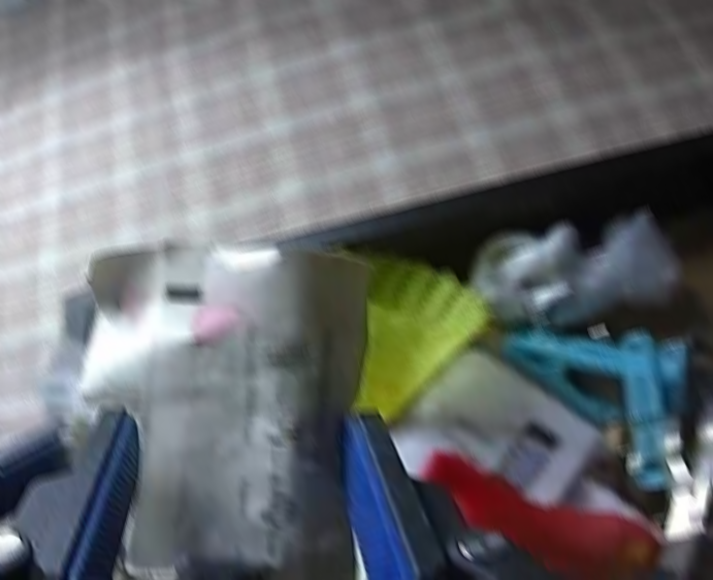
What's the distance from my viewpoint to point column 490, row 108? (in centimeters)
The camera is 31.1 cm from point column 490, row 108.
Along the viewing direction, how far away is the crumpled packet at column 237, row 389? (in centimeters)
Around 12.5 cm.
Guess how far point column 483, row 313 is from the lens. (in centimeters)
Maybe 21.5 cm.
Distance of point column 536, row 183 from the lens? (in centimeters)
I'd say 24.1 cm.
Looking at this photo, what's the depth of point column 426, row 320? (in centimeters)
I'd say 20.9 cm.
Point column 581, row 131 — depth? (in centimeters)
The depth is 29.9 cm.
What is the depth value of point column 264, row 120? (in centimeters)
32.8 cm, roughly.
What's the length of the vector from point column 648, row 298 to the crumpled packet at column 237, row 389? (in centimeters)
Best guess: 18.5 cm.
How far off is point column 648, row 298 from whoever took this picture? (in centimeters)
It's roughly 24.0 cm from the lens.
